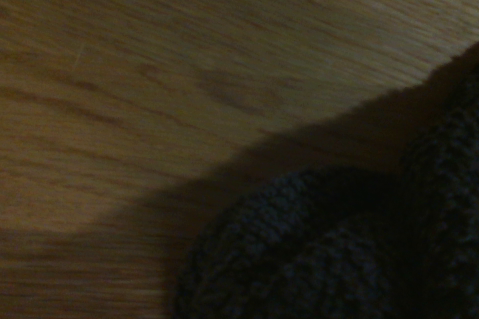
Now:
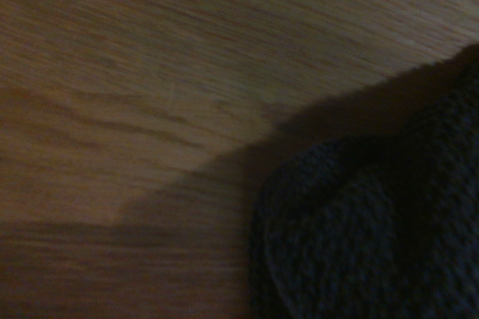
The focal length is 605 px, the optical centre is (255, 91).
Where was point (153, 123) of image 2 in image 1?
[54, 89]
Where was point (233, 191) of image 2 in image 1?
[158, 179]
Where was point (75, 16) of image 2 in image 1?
out of view
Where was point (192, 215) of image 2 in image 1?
[101, 211]
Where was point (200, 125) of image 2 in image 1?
[117, 94]
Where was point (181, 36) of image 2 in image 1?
out of view
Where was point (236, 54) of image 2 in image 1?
[167, 9]
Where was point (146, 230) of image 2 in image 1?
[35, 231]
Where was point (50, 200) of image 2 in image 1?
out of view
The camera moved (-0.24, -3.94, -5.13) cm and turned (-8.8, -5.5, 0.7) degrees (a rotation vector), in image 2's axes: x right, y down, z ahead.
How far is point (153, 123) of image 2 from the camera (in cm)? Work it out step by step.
Match in image 1: (54, 89)
Lens distortion: small
With the camera's turn undone = (54, 89) rotated by (8.8, 5.5, -0.7) degrees = (114, -1)
Parallax in y = -1 - 123 = -124 px
Pixels from centre = -1 - 91 = -92 px
Depth = (focal length * move down - pixels from centre * move ahead) / parallax = (605 * (-3.94) - (-92) * (-5.13)) / (-124) = (-2383.7 - 471.96) / (-124) = -2855.66 / (-124) = 23.0 cm
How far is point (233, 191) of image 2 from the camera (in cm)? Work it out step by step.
Match in image 1: (158, 179)
Lens distortion: small
With the camera's turn undone = (158, 179) rotated by (8.8, 5.5, -0.7) degrees = (218, 86)
Parallax in y = 86 - 191 = -105 px
Pixels from centre = 86 - 91 = -5 px
Depth = (focal length * move down - pixels from centre * move ahead) / parallax = (605 * (-3.94) - (-5) * (-5.13)) / (-105) = (-2383.7 - 25.65) / (-105) = -2409.35 / (-105) = 22.9 cm
